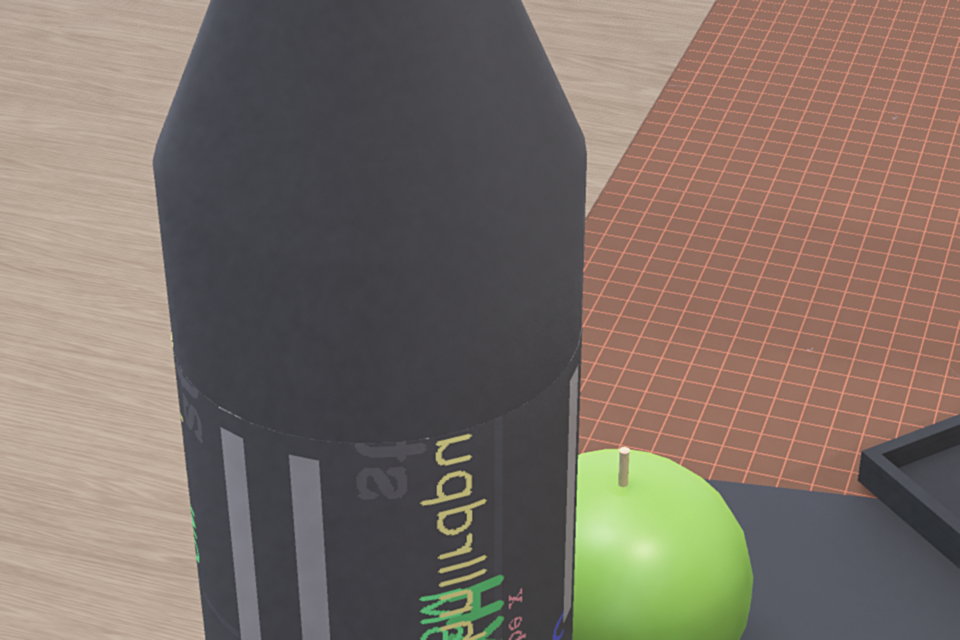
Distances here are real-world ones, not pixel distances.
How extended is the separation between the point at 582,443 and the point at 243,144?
284 millimetres

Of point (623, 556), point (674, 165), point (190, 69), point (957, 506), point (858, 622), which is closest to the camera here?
point (190, 69)

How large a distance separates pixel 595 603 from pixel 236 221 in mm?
170

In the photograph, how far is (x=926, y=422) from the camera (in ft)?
1.912

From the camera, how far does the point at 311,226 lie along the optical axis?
304mm

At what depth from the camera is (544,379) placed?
0.336 metres

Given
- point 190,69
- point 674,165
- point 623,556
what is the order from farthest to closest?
1. point 674,165
2. point 623,556
3. point 190,69

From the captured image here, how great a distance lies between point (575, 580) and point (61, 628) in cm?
117.6

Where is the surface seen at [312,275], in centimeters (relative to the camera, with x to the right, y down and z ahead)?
(-2.7, -0.7, 30.7)

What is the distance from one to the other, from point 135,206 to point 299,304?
1.840 meters

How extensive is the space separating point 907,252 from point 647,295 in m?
0.096

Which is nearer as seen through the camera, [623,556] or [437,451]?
[437,451]

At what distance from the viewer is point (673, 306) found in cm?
63.7

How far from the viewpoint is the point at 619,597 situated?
0.442 meters

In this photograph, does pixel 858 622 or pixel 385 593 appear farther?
pixel 858 622

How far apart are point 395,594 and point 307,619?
0.060 ft

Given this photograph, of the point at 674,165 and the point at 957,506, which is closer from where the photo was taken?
the point at 957,506

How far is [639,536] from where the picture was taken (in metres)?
0.446

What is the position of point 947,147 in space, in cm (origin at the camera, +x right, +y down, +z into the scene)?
(17.8, -6.6, 72.8)

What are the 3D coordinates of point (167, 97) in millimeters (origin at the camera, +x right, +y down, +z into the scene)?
(-381, -271, 2332)

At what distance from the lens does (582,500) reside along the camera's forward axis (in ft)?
1.492

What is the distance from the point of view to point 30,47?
2.450 meters

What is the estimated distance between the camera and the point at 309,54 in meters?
0.300
